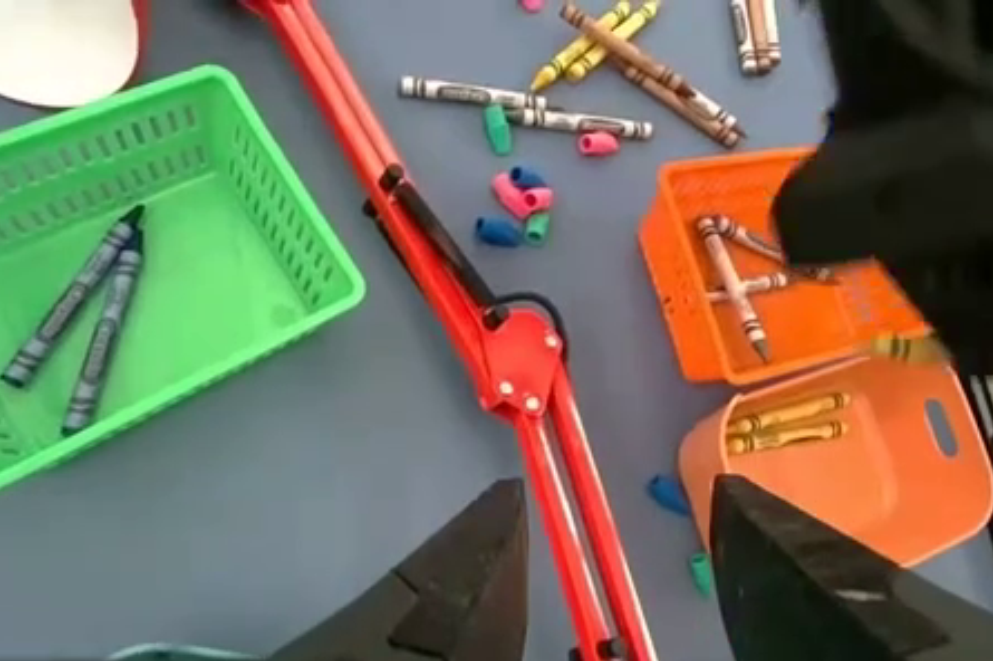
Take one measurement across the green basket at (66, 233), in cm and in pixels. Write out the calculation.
Physical span: about 11.4 cm
Edges: (12, 129), (158, 410)
Apparent span = sqrt((158 - 12)^2 + (410 - 129)^2) = 317 px
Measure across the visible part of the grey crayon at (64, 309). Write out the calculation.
Physical span: about 8.8 cm
Edges: (11, 383), (140, 206)
Apparent span = sqrt((140 - 11)^2 + (383 - 206)^2) = 219 px
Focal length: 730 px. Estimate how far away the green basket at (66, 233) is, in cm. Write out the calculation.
Depth = focal length * physical span / apparent span = 730 * 11.4 / 317 = 26.3 cm
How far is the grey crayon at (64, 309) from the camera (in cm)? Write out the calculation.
Depth = focal length * physical span / apparent span = 730 * 8.8 / 219 = 29.3 cm
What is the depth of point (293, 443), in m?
0.321
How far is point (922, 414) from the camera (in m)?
0.400
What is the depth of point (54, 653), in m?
0.276
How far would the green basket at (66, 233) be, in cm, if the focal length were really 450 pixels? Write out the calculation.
Depth = focal length * physical span / apparent span = 450 * 11.4 / 317 = 16.2 cm
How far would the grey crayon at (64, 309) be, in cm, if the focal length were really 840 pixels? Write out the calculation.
Depth = focal length * physical span / apparent span = 840 * 8.8 / 219 = 33.8 cm
